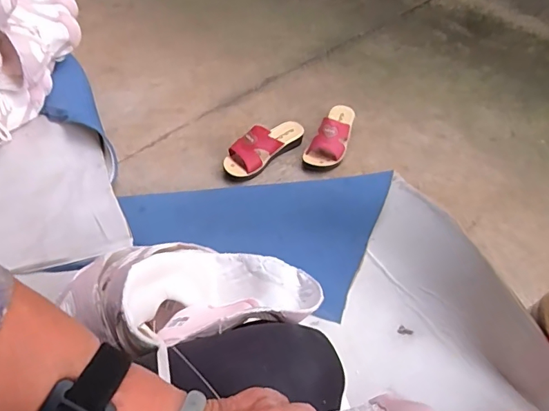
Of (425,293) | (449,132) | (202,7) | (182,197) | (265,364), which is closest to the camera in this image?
(265,364)

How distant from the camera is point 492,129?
118.5 cm

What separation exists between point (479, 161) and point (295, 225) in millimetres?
519

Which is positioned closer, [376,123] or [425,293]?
[425,293]

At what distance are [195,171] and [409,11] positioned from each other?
3.329ft

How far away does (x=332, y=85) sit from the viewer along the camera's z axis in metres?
1.271

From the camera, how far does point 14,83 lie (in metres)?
1.055

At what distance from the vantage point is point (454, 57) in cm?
138.9

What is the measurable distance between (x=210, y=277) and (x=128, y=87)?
858 millimetres

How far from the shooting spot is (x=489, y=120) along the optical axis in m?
1.210

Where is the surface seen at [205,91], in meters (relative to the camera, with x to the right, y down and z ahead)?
(-0.187, -0.309, 1.223)

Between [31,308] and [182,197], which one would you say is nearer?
[31,308]

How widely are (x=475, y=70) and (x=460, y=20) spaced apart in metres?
0.289

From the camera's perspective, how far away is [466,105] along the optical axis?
4.052ft

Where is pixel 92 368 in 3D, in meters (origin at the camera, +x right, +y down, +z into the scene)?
(-0.102, 0.092, 0.254)

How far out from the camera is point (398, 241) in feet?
2.943

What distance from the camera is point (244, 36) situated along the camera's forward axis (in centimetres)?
137.6

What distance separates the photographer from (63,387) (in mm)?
242

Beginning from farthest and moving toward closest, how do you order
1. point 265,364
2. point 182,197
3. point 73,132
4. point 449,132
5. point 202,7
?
point 202,7
point 449,132
point 73,132
point 182,197
point 265,364

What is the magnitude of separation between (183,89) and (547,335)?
0.991 metres

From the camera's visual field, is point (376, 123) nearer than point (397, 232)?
No

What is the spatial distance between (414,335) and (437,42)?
101.7 cm

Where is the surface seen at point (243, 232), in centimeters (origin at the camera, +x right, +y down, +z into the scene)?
(-6.1, 5.3, 89.4)
